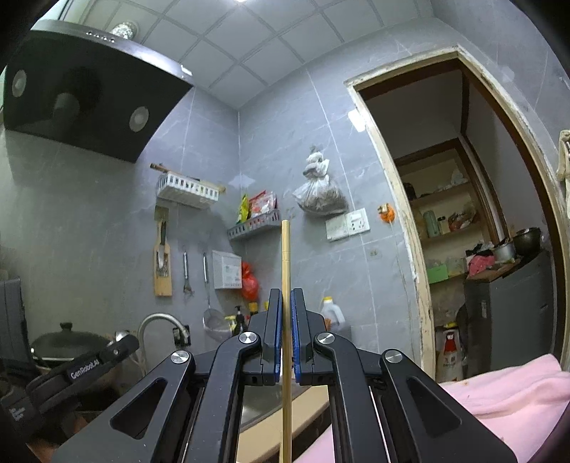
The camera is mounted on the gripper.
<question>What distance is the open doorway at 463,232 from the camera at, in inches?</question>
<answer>58.1 inches.</answer>
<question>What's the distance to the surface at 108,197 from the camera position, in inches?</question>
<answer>23.5 inches.</answer>
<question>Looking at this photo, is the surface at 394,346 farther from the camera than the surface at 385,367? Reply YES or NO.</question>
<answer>YES.</answer>
